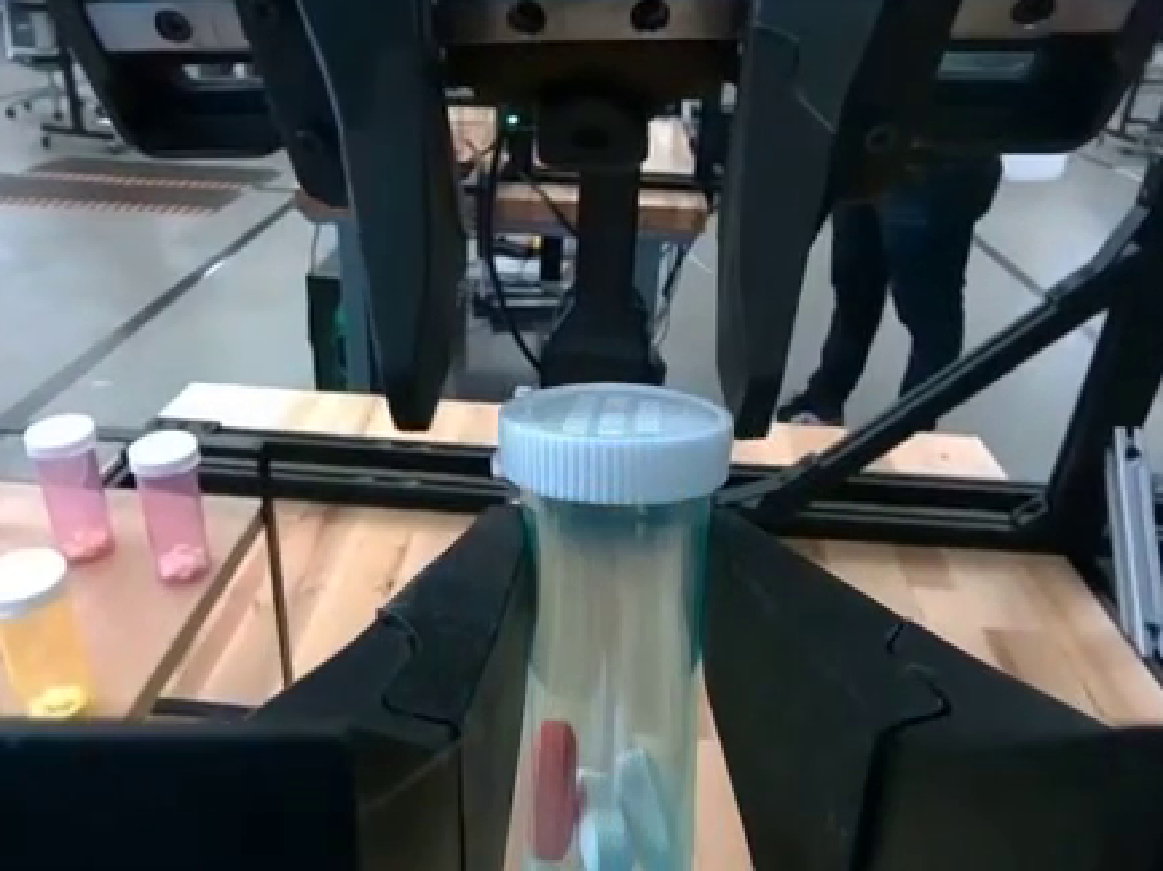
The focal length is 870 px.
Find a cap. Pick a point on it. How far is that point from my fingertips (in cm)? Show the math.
Where the fingertips would meet: pixel (627, 552), depth ~ 11.0 cm
Cap: pixel (604, 443), depth ~ 9.5 cm
Forward = object depth - fingertip depth = 9.5 - 11.0 = -1.5 cm
Right of the fingertips ~ -0.4 cm
Down from the fingertips ~ -1.4 cm
Total distance = sqrt(forward**2 + right**2 + down**2) = sqrt((-1.5)**2 + (-0.4)**2 + (-1.4)**2) = 2.1 cm
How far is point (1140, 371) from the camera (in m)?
0.560
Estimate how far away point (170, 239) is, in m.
3.681
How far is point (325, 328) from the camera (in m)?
2.043
